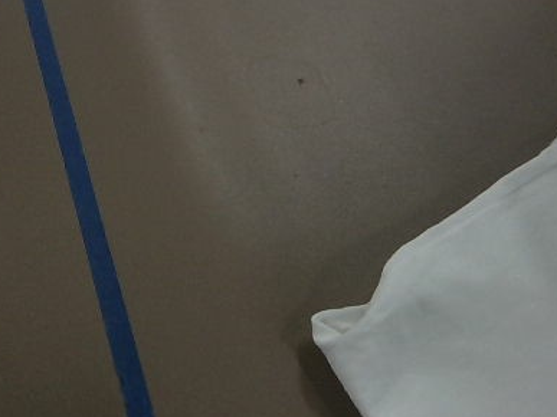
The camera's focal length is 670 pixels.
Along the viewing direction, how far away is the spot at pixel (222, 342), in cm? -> 27.4cm.
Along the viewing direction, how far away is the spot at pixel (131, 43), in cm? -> 34.0cm.
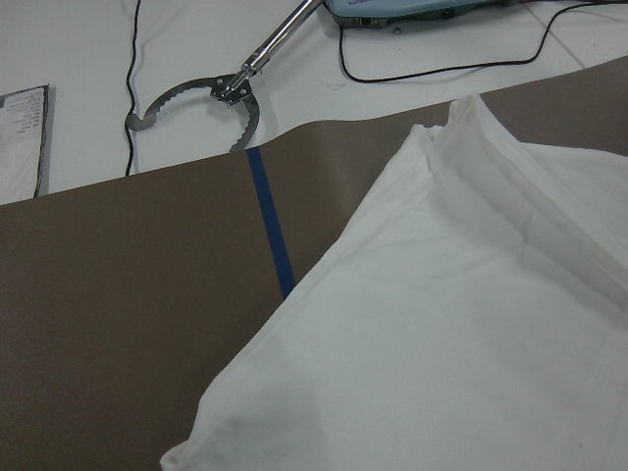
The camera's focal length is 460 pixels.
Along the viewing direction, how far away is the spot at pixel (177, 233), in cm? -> 31.7cm.
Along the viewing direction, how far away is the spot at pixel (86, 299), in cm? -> 29.3cm.
